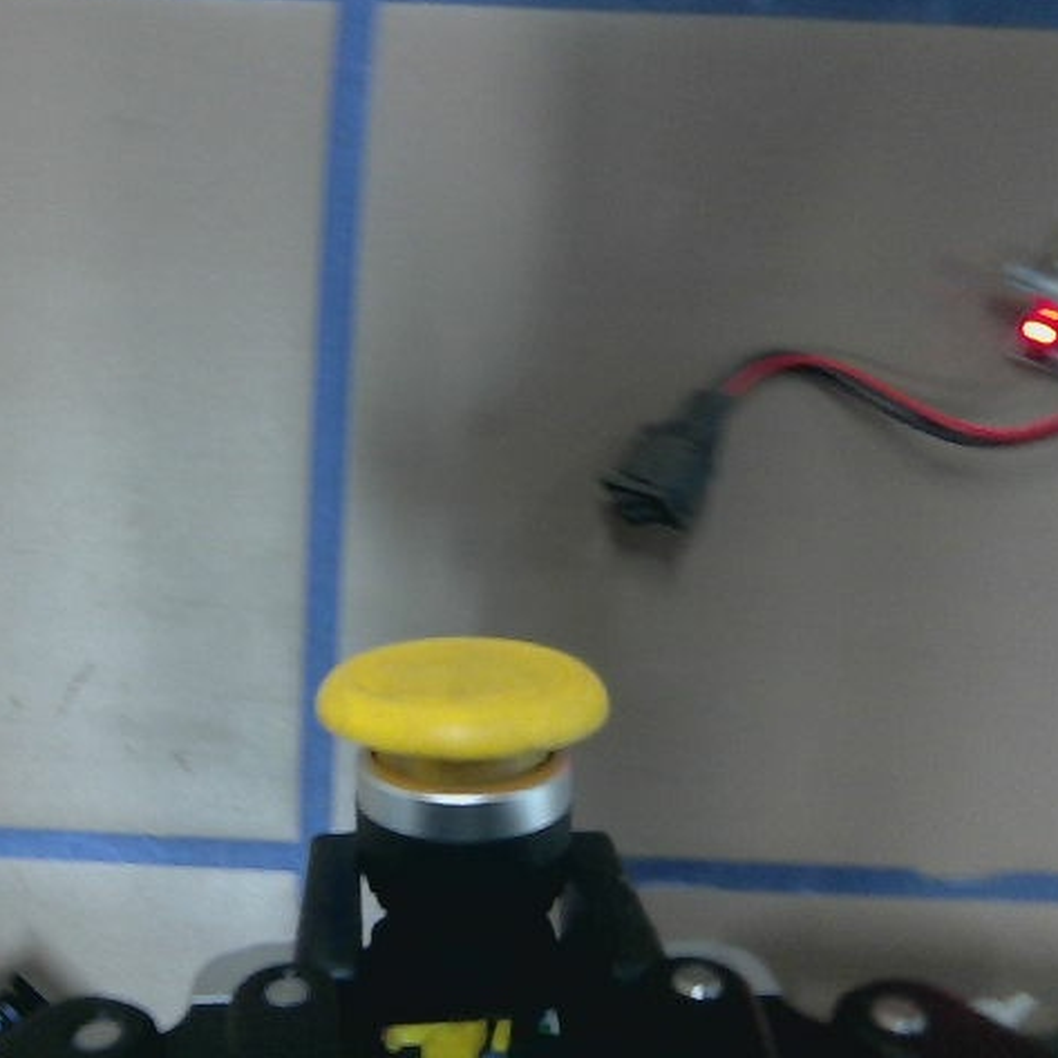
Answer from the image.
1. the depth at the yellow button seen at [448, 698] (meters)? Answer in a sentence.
The range from the camera to the yellow button seen at [448, 698] is 0.138 m.
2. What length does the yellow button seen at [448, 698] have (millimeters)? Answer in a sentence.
The real-world length of the yellow button seen at [448, 698] comes to approximately 40 mm.
